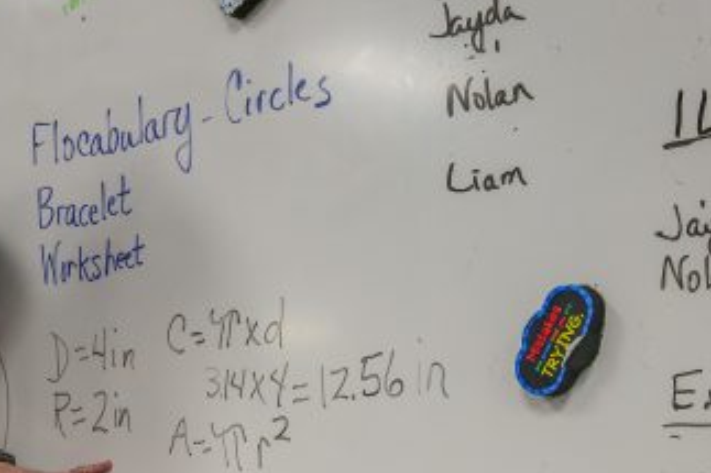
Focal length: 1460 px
the magnet on whiteboard @ (560, 339) length estimate = 0.1 m
